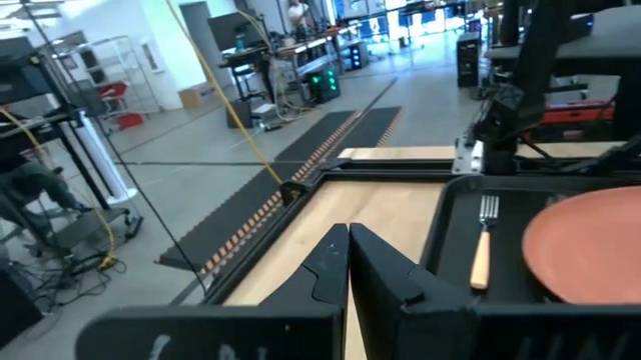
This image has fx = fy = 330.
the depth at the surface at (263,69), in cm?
457.2 centimetres

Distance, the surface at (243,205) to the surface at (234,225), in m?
0.279 metres

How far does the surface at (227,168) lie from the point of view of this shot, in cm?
334.7 centimetres

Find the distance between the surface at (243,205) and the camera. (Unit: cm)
255.2 centimetres

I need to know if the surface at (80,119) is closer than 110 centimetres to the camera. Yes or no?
no

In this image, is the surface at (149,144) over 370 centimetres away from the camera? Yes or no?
yes

